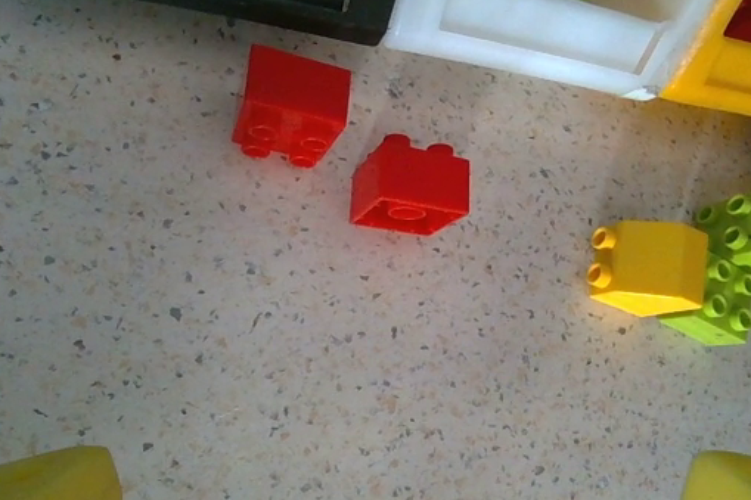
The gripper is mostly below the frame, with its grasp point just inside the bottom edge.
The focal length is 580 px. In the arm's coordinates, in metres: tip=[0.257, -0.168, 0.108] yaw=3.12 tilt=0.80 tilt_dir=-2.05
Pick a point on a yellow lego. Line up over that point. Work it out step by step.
Yellow lego: at (648, 267)
Where the gripper would land: (273, 440)
Offset right in the picture ≈ 0.139 m
Offset up in the picture ≈ 0.063 m
Picture right, in the arm's axes = (cos(yaw), sin(yaw)) = (cos(3.12), sin(3.12)) = (-1.000, 0.022)
Picture up, in the arm's axes = (-sin(yaw), cos(yaw)) = (-0.022, -1.000)
Move = offset right * picture right + offset up * picture up = 0.139 * (-1.000, 0.022) + 0.063 * (-0.022, -1.000) = (-0.140, -0.060) m
New position = tip + move = (0.257, -0.168) + (-0.140, -0.060) = (0.117, -0.228) m
Distance to move = sqrt((-0.140)^2 + (-0.060)^2) = 0.152 m
Lined up before the move (within 0.02 m)? 0.152 >= 0.02, so no
